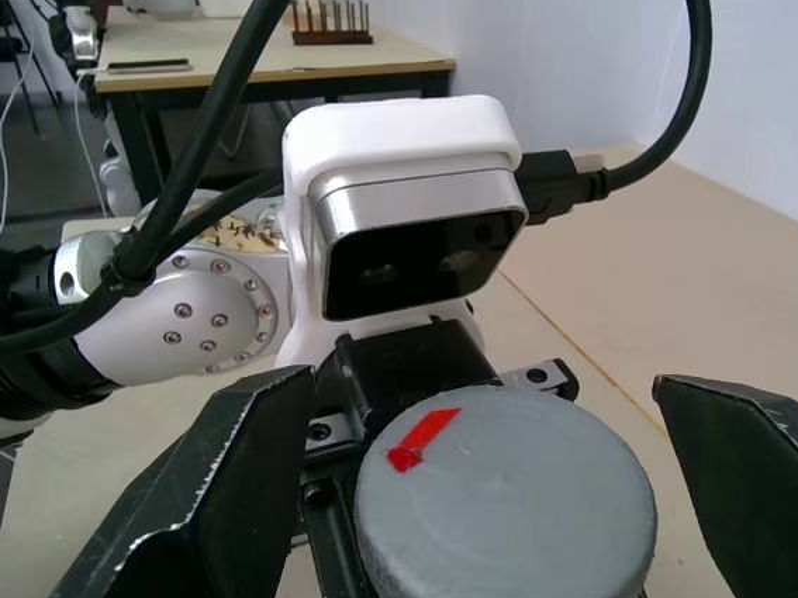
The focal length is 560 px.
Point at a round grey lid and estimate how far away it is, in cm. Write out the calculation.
Position in the image: (508, 515)
Endpoints: (356, 501), (655, 515)
Span in the image = sqrt((655 - 356)^2 + (515 - 501)^2) = 299 px
True span ≈ 4.8 cm
Depth = focal length * true span / span in the image = 560 * 4.8 / 299 = 9.0 cm
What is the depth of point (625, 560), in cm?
8.3
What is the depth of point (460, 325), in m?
0.153
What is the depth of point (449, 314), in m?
0.160
